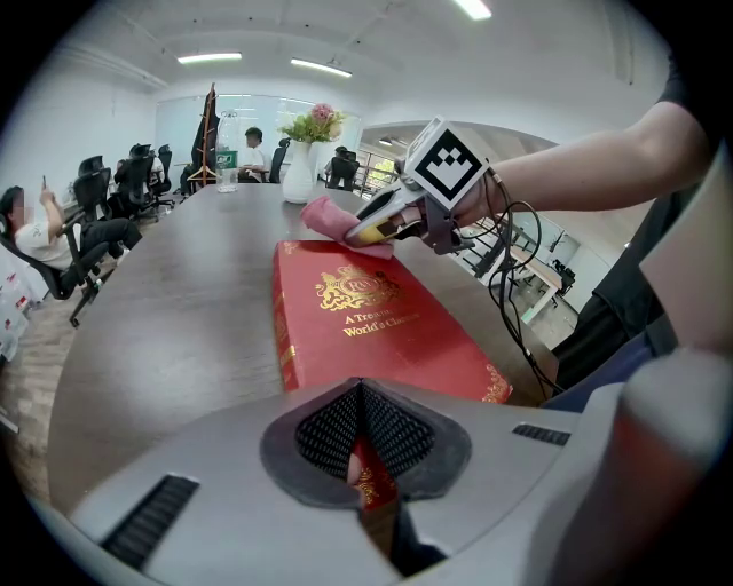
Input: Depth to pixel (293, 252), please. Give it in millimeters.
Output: Around 205 mm
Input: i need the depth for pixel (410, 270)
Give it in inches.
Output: Around 14.5 in
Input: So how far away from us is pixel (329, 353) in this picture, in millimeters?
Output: Around 122 mm
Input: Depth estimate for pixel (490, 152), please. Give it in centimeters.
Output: Around 278.3 cm
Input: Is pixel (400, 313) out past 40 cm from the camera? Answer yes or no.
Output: No
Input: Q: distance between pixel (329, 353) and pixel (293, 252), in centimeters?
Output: Around 14.1 cm
